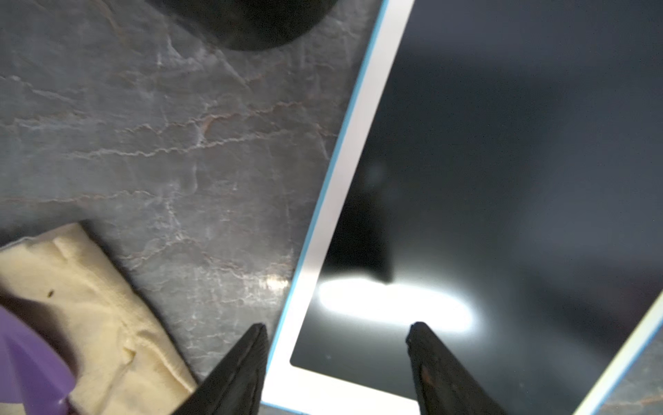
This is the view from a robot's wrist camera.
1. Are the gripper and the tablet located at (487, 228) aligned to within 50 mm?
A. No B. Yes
A
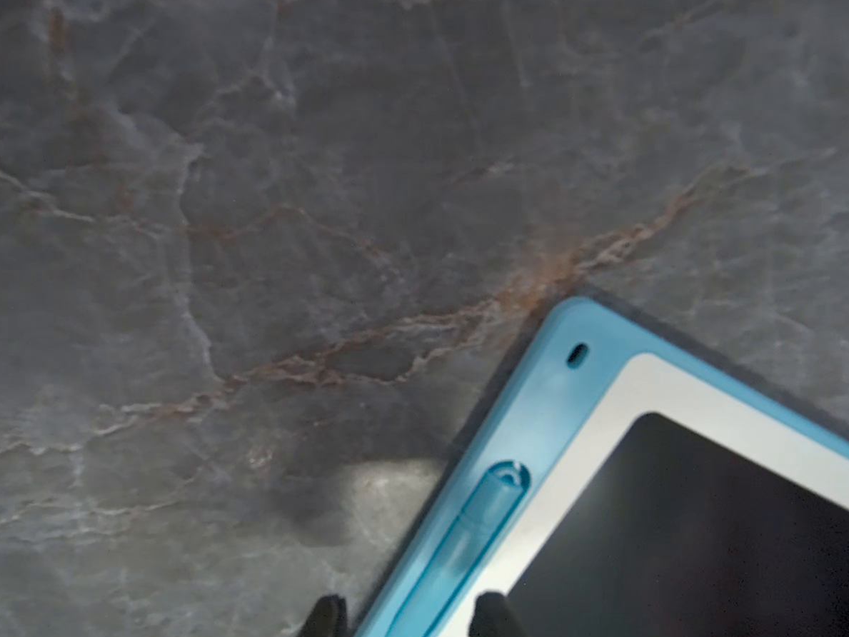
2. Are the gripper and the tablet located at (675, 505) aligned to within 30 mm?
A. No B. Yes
A
